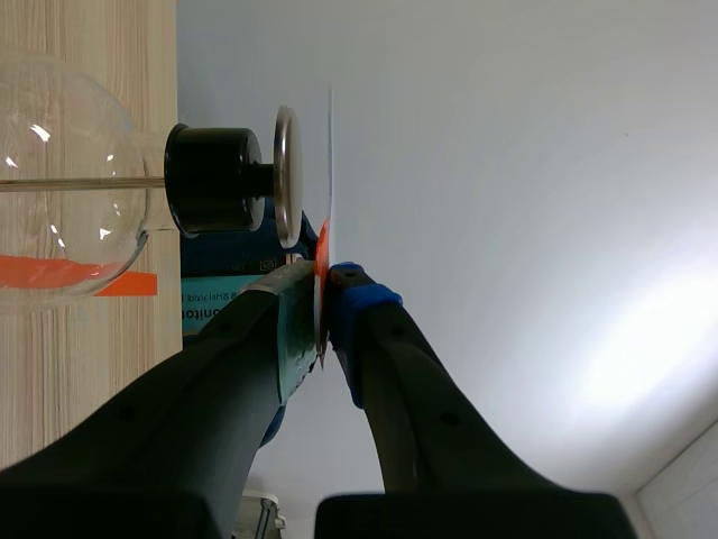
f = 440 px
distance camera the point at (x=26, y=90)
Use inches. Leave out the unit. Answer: 5.2
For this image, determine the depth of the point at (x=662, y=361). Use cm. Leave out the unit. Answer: 145.1
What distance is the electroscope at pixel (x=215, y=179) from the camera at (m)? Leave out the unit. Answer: 0.136
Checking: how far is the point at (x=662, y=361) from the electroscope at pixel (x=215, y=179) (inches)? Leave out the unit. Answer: 67.3
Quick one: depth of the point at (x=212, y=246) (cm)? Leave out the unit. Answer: 51.2
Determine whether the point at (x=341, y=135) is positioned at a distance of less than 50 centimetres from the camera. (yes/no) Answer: no
